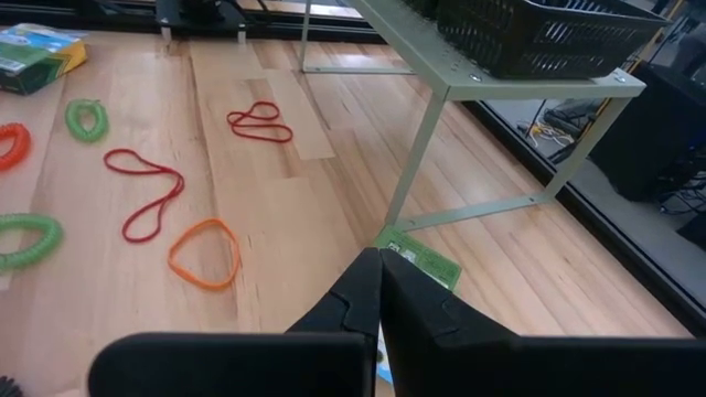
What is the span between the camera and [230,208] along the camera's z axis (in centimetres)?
32.3

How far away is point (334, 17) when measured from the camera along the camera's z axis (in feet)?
2.19

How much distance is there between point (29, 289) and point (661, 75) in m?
2.65

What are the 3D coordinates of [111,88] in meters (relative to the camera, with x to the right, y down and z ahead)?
(-0.276, -0.131, 0.410)

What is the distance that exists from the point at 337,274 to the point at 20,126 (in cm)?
32.8

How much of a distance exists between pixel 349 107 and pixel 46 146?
13.11 inches

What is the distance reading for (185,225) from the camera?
30.0 cm

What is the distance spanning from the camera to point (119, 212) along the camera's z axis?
0.30 meters

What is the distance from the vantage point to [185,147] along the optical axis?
367 millimetres

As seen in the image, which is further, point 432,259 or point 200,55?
point 200,55

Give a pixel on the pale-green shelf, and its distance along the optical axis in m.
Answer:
(530, 82), 0.272 m

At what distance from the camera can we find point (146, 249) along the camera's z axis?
0.908ft

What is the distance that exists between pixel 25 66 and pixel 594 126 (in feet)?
1.95

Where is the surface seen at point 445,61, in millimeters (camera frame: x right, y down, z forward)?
(72, -106, 269)

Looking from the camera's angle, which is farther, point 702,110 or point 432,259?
point 702,110

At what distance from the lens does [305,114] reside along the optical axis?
1.494 feet

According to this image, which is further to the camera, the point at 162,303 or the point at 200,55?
the point at 200,55

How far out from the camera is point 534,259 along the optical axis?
0.36m
